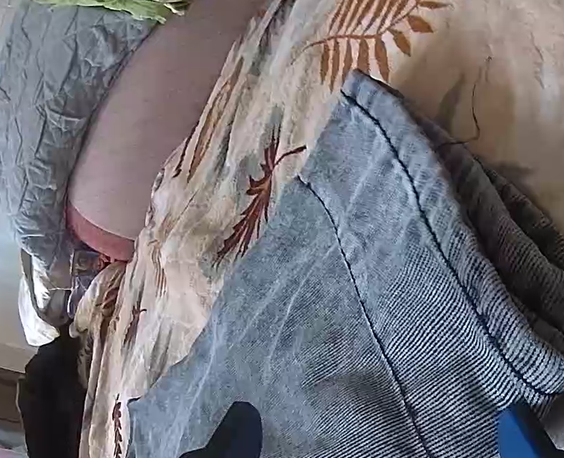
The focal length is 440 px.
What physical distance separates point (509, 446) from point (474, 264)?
0.052 m

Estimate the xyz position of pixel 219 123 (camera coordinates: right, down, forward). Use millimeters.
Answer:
(-79, -129, 526)

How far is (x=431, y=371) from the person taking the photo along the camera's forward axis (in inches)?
5.01

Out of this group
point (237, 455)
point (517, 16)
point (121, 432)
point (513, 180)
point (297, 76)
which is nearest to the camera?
point (237, 455)

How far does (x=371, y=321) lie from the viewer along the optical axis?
162 millimetres

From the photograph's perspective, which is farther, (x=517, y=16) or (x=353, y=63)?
(x=353, y=63)

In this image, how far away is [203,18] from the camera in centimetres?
62.3

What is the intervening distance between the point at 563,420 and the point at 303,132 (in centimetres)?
25.1

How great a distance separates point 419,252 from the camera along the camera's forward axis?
0.466 feet

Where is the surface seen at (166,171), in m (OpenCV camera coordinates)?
(-0.196, -0.099, 0.724)

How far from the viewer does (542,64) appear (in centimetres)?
13.8

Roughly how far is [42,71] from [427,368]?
791 mm

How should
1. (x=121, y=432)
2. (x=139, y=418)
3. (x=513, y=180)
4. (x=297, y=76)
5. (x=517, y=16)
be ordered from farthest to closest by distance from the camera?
(x=121, y=432) > (x=139, y=418) > (x=297, y=76) > (x=517, y=16) > (x=513, y=180)

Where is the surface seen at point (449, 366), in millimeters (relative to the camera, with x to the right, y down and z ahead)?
(50, 41, 120)

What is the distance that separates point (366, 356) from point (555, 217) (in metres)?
0.085

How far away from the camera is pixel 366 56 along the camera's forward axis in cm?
26.9

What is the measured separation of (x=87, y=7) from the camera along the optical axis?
59.0 cm

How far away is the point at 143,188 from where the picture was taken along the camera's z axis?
79.4 centimetres

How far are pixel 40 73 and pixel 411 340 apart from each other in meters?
0.789

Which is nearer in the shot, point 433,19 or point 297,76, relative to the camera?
point 433,19

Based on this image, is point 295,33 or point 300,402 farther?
point 295,33

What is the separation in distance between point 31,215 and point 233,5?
0.566 meters

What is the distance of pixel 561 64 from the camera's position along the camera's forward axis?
0.130 meters
